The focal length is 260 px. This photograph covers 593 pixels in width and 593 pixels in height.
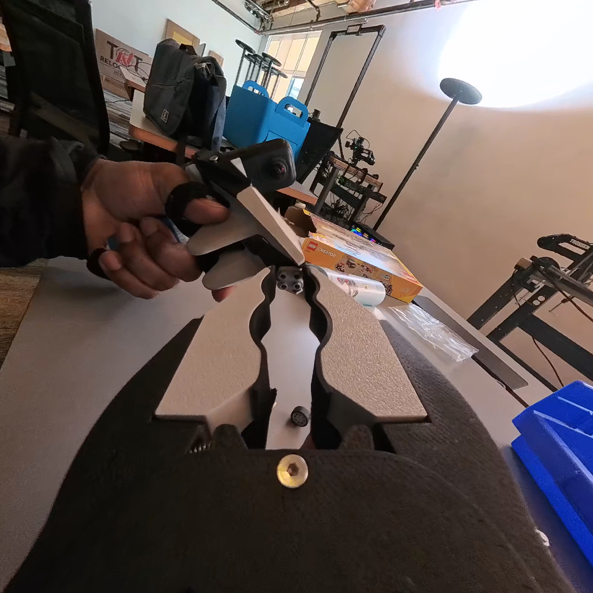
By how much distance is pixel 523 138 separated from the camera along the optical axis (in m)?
2.240

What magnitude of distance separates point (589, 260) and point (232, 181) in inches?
69.25

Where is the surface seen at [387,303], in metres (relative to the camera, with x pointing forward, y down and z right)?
(0.495, 0.012, 0.173)

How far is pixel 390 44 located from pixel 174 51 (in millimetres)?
3904

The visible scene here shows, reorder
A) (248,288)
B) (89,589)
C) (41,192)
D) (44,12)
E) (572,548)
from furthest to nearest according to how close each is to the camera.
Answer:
(44,12), (572,548), (41,192), (248,288), (89,589)

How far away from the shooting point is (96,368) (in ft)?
0.564

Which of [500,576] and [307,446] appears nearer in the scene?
[500,576]

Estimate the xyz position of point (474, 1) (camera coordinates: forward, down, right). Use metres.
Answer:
(2.607, -2.988, 1.794)

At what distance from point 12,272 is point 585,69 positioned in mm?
3832

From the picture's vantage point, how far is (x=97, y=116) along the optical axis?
3.318 feet

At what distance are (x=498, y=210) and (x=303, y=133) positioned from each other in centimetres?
204.1

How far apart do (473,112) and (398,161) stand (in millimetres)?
819

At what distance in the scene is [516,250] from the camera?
2221 millimetres

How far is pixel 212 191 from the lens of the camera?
17.6 centimetres

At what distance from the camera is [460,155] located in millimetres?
2633

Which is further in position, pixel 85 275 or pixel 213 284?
pixel 85 275

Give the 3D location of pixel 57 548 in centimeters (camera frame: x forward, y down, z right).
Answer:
(4.3, 4.2, -4.0)

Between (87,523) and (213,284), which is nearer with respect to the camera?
(87,523)

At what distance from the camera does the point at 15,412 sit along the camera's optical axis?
13.6 centimetres

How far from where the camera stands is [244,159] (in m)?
0.247

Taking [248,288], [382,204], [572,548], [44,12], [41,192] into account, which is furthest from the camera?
[382,204]

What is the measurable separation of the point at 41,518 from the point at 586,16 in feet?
12.094

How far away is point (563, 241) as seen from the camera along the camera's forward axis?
4.825 ft
